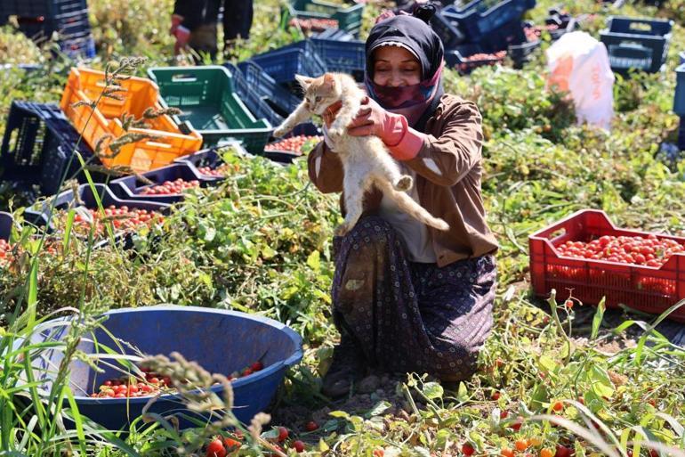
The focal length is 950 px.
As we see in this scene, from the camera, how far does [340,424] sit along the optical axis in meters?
2.81

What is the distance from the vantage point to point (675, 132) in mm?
6191

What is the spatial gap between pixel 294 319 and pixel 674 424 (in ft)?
5.57

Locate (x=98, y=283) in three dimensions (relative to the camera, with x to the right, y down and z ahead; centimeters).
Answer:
(-83, 19, 323)

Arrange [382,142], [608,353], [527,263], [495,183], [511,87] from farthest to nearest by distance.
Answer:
[511,87] → [495,183] → [527,263] → [608,353] → [382,142]

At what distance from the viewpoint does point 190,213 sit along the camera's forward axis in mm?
3881

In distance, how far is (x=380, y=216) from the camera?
307 centimetres

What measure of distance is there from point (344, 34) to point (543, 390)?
5328mm

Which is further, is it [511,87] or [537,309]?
[511,87]

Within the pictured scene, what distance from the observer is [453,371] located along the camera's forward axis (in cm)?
304

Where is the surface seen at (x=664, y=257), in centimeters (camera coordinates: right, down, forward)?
(124, 11, 366)

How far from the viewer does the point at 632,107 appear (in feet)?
23.0

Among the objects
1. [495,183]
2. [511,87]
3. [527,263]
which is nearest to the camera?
[527,263]

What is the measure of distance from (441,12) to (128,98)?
147 inches

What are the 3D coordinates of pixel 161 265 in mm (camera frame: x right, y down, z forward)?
(-679, 140, 3549)

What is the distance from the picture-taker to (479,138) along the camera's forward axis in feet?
9.76

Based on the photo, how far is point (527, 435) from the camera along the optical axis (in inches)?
98.5

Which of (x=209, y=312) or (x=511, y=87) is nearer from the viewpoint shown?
(x=209, y=312)

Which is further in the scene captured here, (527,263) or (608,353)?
(527,263)

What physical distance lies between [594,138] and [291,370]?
11.0 ft

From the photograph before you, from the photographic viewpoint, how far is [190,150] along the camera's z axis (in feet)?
16.1

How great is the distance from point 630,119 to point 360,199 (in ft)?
14.7

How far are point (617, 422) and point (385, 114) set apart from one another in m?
1.06
